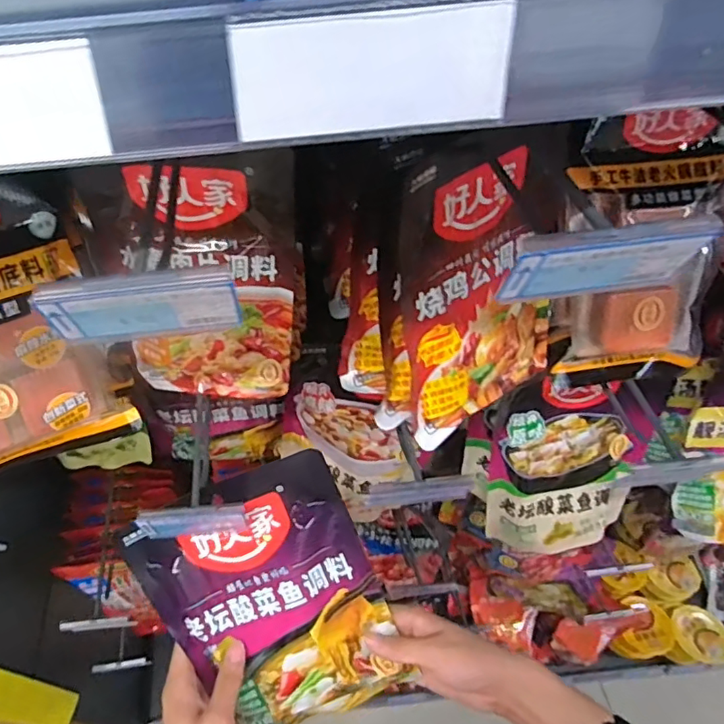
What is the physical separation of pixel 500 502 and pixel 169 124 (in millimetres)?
599

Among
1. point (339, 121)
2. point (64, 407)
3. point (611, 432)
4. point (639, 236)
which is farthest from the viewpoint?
point (611, 432)

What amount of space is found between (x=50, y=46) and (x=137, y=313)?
0.356ft

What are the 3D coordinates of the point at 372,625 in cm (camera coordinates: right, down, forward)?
(0.2, 22.8, 49.2)

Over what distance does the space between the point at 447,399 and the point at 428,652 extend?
22.0 cm

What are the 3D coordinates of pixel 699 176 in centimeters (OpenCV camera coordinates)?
(25.5, -14.8, 46.5)

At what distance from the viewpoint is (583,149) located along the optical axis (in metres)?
0.454

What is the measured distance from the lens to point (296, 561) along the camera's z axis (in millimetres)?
461

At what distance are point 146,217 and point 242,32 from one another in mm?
265

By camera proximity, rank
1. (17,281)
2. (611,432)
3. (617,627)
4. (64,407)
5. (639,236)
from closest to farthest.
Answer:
(639,236) < (17,281) < (64,407) < (611,432) < (617,627)

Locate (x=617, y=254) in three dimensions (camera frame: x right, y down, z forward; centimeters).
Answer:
(10.6, -4.8, 25.2)

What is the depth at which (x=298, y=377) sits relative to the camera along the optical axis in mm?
604

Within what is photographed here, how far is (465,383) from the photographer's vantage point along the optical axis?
0.460 m

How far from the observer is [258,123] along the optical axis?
174 mm

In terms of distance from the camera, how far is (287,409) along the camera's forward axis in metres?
0.641

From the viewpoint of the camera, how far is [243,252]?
41.0 centimetres

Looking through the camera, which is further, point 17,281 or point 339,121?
point 17,281

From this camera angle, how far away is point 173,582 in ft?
1.481

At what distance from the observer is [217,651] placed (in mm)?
462

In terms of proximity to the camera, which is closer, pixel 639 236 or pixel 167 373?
pixel 639 236

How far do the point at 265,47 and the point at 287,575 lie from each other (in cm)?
40.8

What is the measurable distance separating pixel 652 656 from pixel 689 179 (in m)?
1.254
